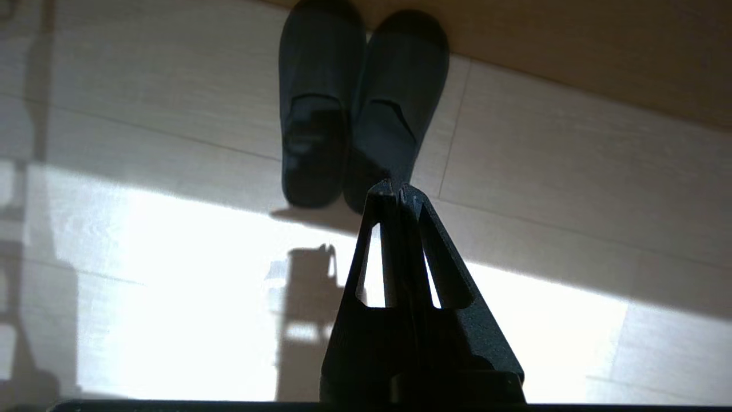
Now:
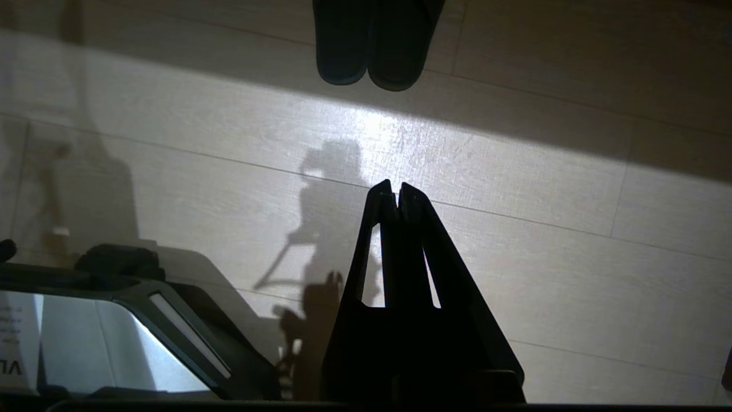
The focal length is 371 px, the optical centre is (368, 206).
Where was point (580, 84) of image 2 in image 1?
[581, 211]
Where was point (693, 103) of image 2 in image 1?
[701, 234]
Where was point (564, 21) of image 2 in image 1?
[565, 141]
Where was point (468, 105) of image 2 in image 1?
[456, 233]
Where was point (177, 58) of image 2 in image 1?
[115, 170]
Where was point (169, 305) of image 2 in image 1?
out of view
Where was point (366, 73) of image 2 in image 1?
[341, 195]
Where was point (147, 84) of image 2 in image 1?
[77, 199]
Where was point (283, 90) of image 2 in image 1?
[242, 211]
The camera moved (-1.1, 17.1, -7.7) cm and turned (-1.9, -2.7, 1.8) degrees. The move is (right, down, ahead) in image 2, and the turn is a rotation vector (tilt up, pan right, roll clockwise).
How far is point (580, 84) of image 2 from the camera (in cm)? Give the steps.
In image 1: (581, 211)
Lens distortion: small
Corrected for the turn = (581, 211) rotated by (1.9, 2.7, -1.8) degrees = (605, 191)
Shift in y = 191 - 84 = 107 px
Pixels from centre = 191 - 206 = -15 px
Depth = (focal length * move down - pixels from centre * move ahead) / shift = (371 * 17.1 - (-15) * (-7.7)) / 107 = (6344.1 - 115.5) / 107 = 6228.6 / 107 = 58.2 cm
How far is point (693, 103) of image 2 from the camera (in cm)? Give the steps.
In image 1: (701, 234)
Lens distortion: small
Corrected for the turn = (701, 234) rotated by (1.9, 2.7, -1.8) degrees = (734, 211)
Shift in y = 211 - 103 = 108 px
Pixels from centre = 211 - 206 = 5 px
Depth = (focal length * move down - pixels from centre * move ahead) / shift = (371 * 17.1 - 5 * (-7.7)) / 108 = (6344.1 - (-38.5)) / 108 = 6382.6 / 108 = 59.1 cm
